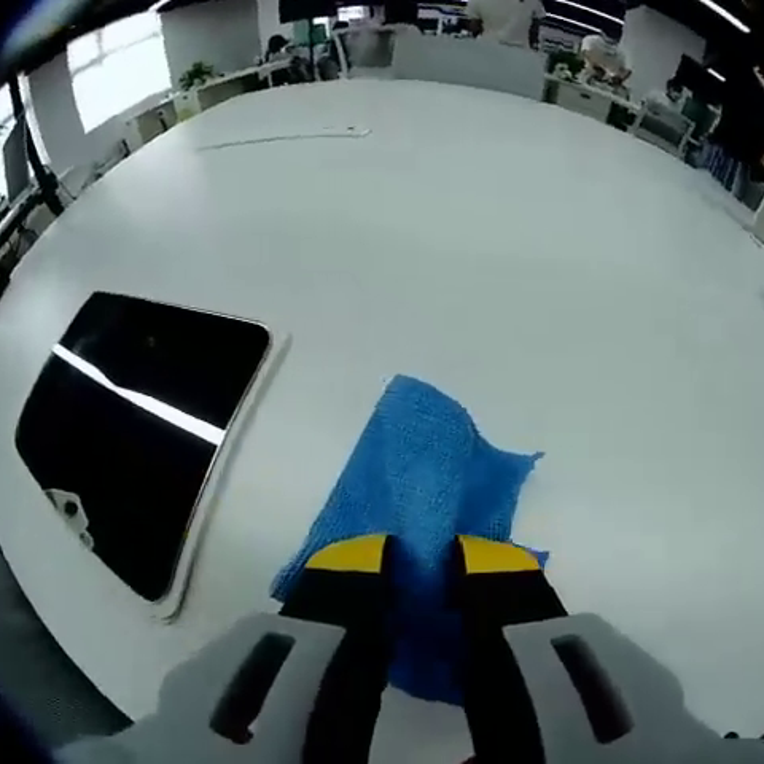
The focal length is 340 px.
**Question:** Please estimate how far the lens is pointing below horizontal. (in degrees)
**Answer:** 60 degrees.

